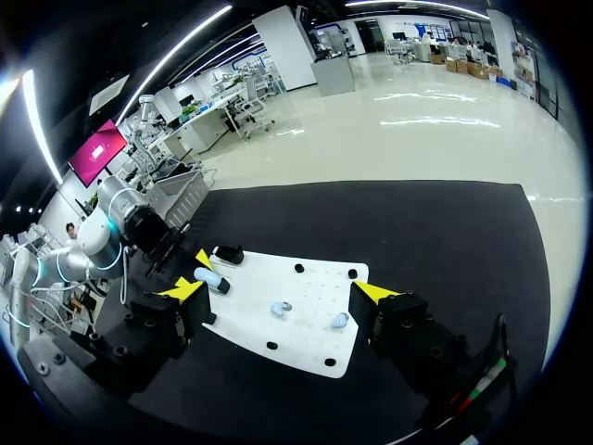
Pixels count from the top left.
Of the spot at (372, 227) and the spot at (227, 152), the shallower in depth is the spot at (372, 227).
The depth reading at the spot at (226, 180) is 236.9 centimetres.
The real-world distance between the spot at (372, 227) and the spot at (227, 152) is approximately 318.4 centimetres.
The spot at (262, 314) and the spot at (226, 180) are 230.4 centimetres apart.
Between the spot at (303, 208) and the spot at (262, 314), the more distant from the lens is the spot at (303, 208).
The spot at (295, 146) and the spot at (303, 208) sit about 207.5 centimetres from each other.
